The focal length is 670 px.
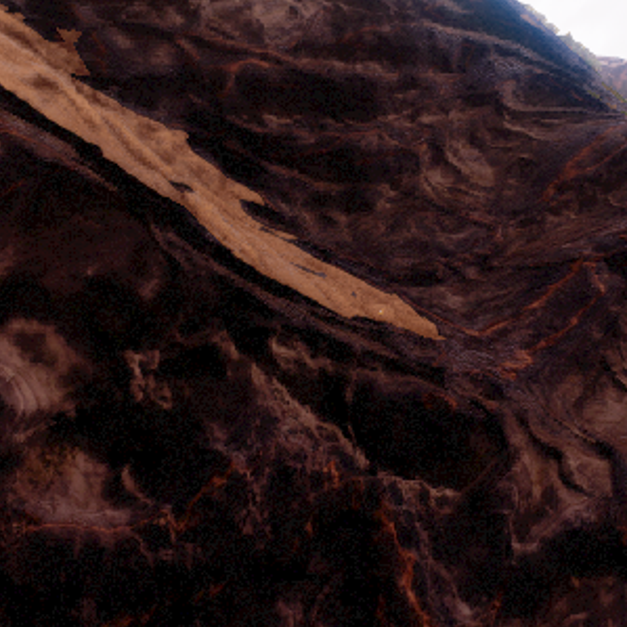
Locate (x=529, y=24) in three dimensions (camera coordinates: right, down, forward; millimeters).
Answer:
(1722, -2307, 5020)

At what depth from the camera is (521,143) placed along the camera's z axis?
12.3ft

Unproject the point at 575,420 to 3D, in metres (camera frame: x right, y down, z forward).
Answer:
(0.78, 0.30, 2.05)

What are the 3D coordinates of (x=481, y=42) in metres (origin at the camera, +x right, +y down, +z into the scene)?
(1.16, -1.87, 4.39)

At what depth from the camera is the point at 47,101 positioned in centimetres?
188

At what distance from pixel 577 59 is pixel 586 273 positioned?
3.47 metres

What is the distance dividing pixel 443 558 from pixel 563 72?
4.01 meters

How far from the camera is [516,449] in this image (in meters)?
1.83

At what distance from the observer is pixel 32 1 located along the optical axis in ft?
10.5

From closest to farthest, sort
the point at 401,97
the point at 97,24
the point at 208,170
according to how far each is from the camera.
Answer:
the point at 208,170
the point at 97,24
the point at 401,97

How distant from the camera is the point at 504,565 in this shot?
164cm

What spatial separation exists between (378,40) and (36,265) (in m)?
3.20

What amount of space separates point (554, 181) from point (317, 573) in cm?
269

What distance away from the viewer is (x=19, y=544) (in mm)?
1338

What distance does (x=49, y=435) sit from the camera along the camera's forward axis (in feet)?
4.62

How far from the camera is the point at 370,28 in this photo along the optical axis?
13.4 ft

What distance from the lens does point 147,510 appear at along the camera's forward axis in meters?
1.44

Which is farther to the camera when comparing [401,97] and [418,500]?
[401,97]

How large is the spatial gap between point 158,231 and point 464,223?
1901 millimetres

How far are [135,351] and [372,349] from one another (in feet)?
2.27

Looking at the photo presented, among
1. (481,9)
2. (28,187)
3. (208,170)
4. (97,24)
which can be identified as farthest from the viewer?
(481,9)

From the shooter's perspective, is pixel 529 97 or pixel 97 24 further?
pixel 529 97

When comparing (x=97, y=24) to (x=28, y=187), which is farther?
(x=97, y=24)
